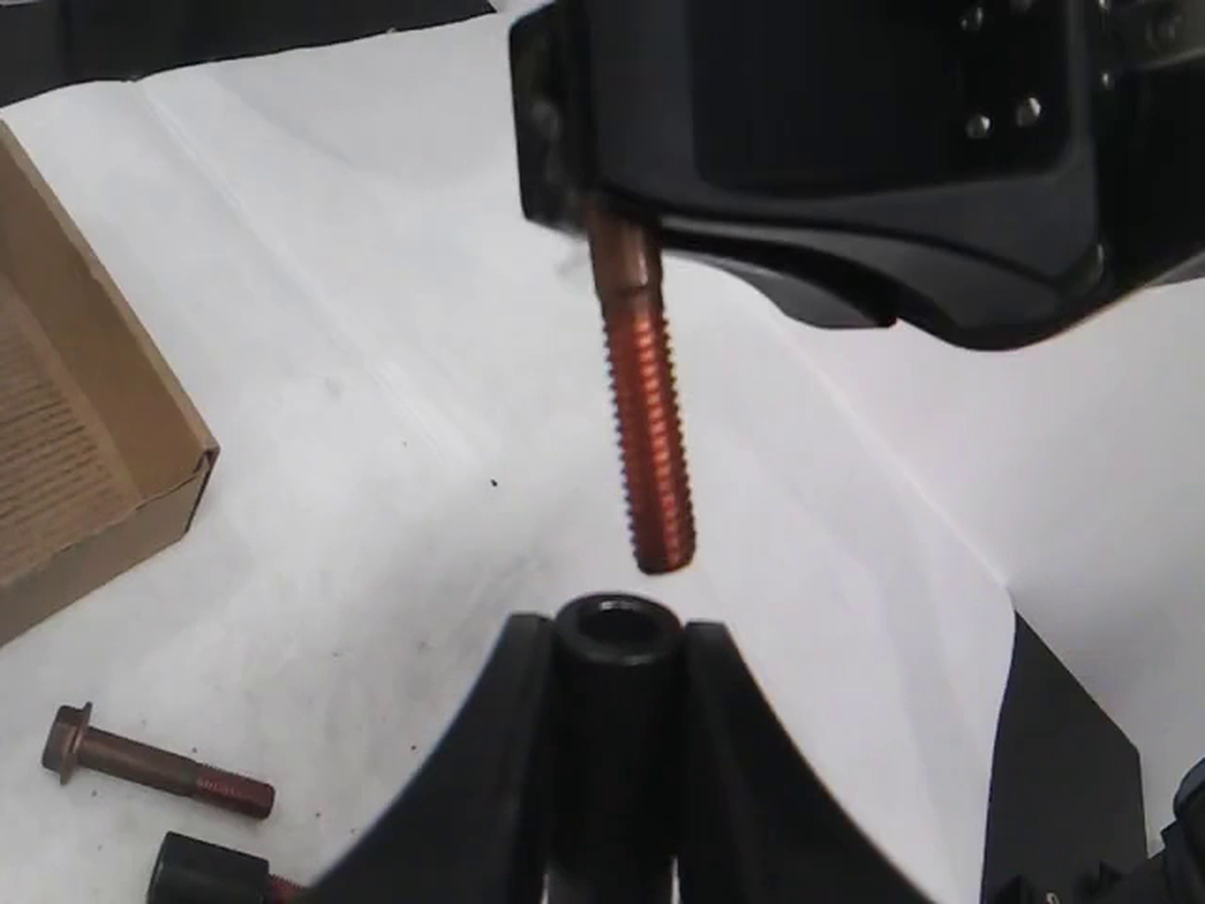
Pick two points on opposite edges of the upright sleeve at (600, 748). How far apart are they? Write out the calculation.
Physical size ≈ 1.4 cm
Endpoints: (552, 748), (682, 748)
Size in the image = 682 − 552 = 130 px
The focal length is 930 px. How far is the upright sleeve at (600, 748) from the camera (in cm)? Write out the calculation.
Depth = focal length × physical size / size in the image = 930 × 1.4 / 130 = 10.0 cm
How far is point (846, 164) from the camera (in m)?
0.094
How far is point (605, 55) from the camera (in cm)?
9.0
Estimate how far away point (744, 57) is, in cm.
9.0
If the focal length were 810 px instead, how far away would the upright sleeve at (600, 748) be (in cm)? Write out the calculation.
Depth = focal length × physical size / size in the image = 810 × 1.4 / 130 = 8.7 cm
